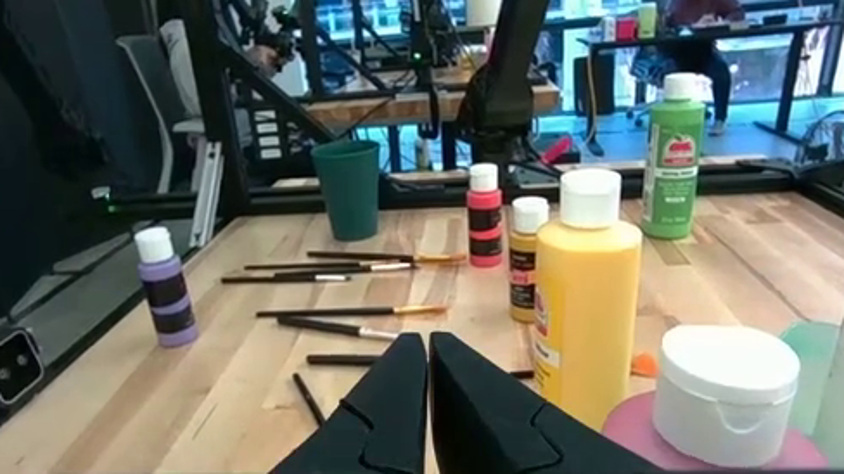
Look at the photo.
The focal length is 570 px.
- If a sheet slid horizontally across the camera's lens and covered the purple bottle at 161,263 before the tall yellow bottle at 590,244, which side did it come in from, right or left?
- left
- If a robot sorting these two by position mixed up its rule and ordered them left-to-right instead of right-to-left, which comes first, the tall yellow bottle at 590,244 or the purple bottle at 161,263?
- the purple bottle
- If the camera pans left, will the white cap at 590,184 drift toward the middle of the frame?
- no
